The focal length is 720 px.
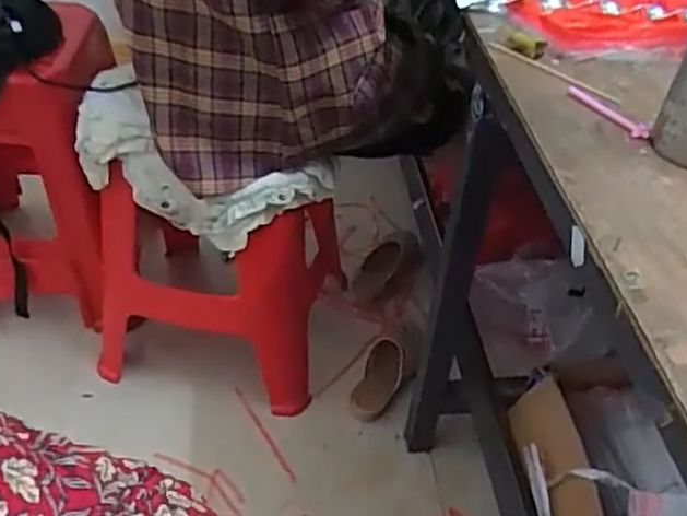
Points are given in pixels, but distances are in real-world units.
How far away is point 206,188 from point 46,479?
70.5cm

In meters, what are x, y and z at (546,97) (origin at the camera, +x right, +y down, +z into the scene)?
(0.184, -0.145, 0.646)

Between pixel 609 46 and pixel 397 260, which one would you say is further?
pixel 397 260

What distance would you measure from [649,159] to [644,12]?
27.1 cm

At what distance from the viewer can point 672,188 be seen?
555 mm

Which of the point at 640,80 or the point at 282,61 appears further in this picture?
the point at 282,61

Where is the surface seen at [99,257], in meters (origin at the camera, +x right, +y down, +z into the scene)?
(-0.399, -0.001, 1.188)

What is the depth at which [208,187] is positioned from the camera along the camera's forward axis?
94.1cm

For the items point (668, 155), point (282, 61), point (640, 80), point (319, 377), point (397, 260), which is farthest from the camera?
point (397, 260)

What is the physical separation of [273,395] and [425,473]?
28.5cm

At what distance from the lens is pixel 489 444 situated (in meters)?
1.16

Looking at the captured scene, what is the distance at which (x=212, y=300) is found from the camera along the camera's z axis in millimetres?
1114

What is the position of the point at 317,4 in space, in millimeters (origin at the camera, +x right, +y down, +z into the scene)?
(-30, -290, 824)

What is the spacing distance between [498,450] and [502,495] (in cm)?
7.5

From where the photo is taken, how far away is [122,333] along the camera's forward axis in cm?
133.6

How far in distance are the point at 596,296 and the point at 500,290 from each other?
0.19 m

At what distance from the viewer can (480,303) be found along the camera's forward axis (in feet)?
4.58

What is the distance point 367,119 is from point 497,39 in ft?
0.81

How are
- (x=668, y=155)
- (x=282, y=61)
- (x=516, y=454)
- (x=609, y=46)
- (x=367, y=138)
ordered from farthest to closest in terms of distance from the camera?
(x=516, y=454)
(x=367, y=138)
(x=282, y=61)
(x=609, y=46)
(x=668, y=155)

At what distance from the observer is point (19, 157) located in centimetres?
151.1

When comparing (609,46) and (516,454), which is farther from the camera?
(516,454)

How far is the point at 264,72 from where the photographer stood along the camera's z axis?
2.872ft

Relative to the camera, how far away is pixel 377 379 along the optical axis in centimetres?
128.6
